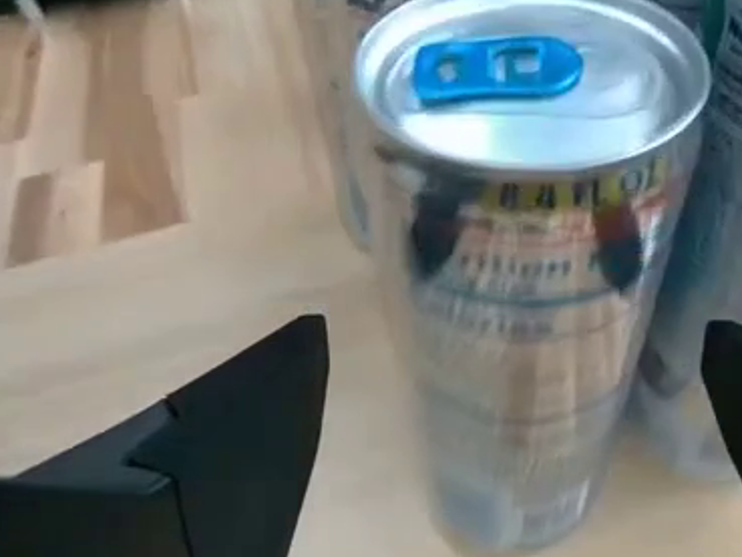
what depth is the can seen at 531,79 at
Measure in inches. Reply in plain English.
3.8 inches, roughly.
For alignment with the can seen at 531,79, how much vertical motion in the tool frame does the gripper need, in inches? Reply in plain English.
The can seen at 531,79 is 1.7 inches up.
